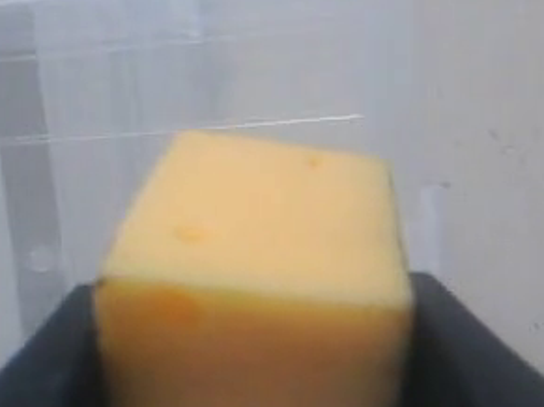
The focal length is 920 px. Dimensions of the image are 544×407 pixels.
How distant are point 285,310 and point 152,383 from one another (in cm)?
1.9

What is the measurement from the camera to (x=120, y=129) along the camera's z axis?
340 mm

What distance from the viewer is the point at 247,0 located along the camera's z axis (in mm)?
411

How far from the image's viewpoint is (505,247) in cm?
37.3

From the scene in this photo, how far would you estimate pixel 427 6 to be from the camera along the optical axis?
38.3 cm

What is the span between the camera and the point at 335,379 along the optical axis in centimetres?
10.6

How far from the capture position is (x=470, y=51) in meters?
0.377

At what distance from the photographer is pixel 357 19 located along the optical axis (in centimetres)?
39.3

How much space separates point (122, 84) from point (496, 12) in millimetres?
153

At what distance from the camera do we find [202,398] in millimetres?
93

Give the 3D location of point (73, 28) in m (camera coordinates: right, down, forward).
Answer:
(-0.071, -0.062, 0.325)

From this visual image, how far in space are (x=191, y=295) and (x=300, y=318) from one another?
0.040 feet

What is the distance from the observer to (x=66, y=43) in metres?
0.319

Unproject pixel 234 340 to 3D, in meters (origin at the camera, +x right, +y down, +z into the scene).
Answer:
(-0.004, 0.015, 0.104)

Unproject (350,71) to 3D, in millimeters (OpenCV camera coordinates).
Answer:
(34, -57, 395)

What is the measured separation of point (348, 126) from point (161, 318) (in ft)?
0.981
